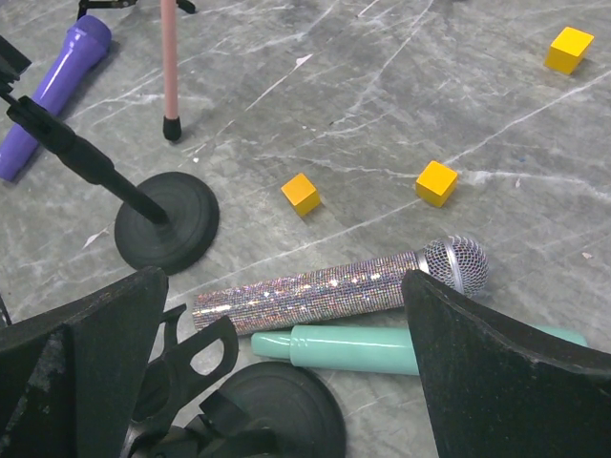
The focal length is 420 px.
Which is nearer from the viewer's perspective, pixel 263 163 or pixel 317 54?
pixel 263 163

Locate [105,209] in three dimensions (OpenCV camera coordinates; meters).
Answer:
(-0.219, -0.021, 0.447)

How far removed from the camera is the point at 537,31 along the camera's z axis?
409 millimetres

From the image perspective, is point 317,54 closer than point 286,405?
No

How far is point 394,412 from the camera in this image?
0.31m

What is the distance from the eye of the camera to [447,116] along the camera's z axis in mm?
396

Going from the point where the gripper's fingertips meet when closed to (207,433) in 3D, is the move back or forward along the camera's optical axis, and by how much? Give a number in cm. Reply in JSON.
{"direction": "forward", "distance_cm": 4.4}

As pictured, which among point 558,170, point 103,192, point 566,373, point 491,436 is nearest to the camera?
point 566,373

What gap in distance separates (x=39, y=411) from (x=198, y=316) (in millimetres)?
261

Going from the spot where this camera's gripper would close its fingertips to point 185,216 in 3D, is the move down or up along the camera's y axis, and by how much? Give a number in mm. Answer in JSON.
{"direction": "up", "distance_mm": 31}

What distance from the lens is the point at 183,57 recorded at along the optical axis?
510 mm

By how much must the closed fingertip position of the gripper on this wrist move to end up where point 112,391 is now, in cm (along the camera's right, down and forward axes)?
(-4.3, 2.6, -4.0)

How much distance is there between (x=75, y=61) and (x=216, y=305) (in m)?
0.39

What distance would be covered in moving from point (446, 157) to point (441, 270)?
0.13m

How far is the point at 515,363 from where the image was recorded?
7.4 cm

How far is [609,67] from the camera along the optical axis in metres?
0.38

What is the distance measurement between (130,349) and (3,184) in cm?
50.4

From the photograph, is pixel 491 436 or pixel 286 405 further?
pixel 286 405

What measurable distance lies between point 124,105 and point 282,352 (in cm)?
36.8

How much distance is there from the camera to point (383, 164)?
1.287ft

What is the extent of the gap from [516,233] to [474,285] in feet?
0.26

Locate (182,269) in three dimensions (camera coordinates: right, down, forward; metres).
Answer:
(-0.118, 0.039, 0.394)

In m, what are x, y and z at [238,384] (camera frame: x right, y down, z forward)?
(-0.054, 0.124, 0.331)

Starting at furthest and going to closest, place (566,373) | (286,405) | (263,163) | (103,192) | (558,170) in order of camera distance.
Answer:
(103,192) > (263,163) > (558,170) > (286,405) > (566,373)

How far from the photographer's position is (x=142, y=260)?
1.301ft

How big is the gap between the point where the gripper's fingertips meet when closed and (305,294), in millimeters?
176

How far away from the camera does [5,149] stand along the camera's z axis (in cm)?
47.9
